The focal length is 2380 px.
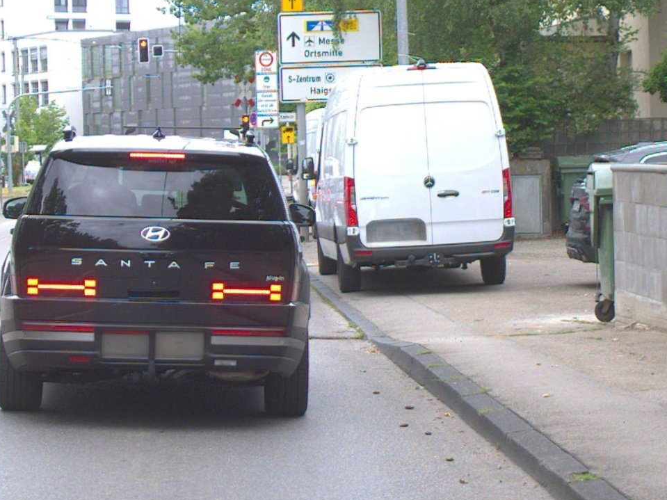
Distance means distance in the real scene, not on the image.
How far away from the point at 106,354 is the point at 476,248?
46.4ft

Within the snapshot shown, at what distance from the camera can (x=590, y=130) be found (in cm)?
4375

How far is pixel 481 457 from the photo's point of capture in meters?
12.8

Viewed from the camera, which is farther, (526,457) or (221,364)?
(221,364)

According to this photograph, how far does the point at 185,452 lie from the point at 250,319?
0.85 m

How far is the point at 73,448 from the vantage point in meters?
12.9

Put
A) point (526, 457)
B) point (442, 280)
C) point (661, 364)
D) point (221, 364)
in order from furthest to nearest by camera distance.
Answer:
1. point (442, 280)
2. point (661, 364)
3. point (221, 364)
4. point (526, 457)

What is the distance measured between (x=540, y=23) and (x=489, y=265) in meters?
14.9

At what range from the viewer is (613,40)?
173 feet

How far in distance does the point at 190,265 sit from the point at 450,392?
11.9 ft

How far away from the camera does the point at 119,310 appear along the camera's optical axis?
1332cm

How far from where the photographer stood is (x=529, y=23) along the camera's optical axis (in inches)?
1681

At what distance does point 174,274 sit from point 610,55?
40.4m

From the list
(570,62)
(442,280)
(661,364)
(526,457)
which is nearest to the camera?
(526,457)

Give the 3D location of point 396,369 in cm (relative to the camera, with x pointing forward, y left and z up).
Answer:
(1864, -49, -92)

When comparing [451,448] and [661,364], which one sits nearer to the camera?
[451,448]

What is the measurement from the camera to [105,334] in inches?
524

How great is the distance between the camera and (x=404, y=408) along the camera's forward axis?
50.5 feet

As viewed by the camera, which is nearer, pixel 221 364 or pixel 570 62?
pixel 221 364

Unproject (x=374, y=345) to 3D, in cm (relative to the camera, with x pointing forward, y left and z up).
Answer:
(2106, -36, -84)

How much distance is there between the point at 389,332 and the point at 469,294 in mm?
4986

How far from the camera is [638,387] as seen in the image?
48.2 feet

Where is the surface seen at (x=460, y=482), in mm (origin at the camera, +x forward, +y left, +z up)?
(11910, -628, -1144)
